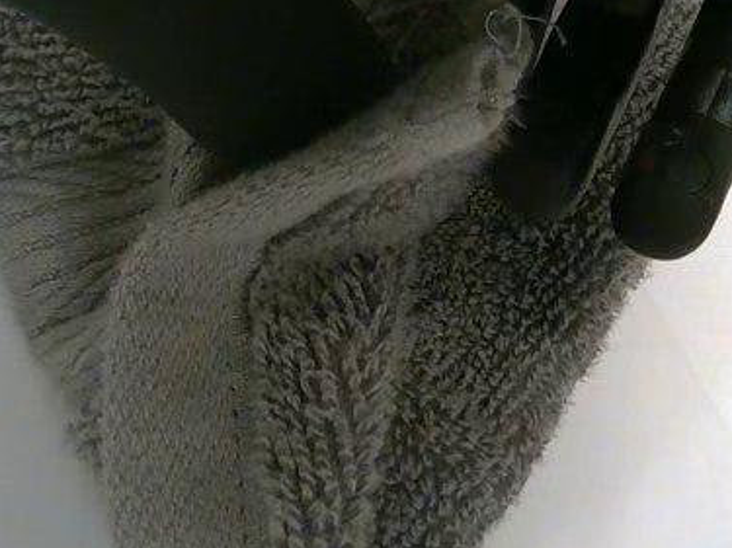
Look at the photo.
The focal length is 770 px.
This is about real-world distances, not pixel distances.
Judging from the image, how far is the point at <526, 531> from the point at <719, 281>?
3 inches.
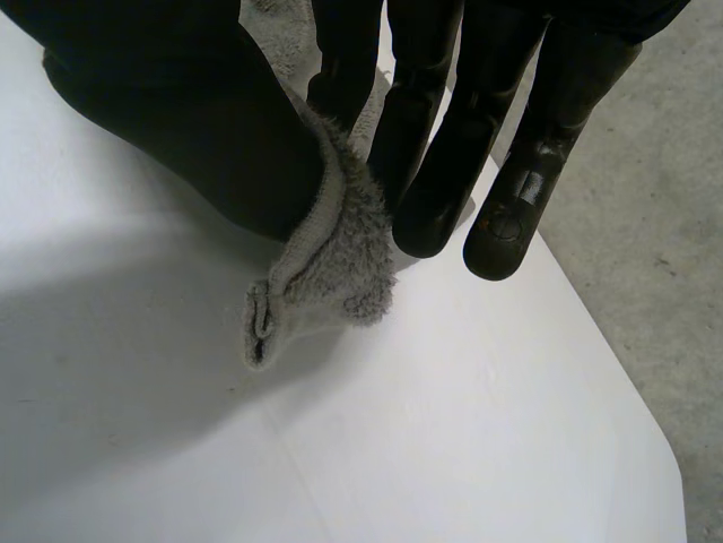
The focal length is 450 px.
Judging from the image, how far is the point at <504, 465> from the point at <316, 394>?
6 inches.
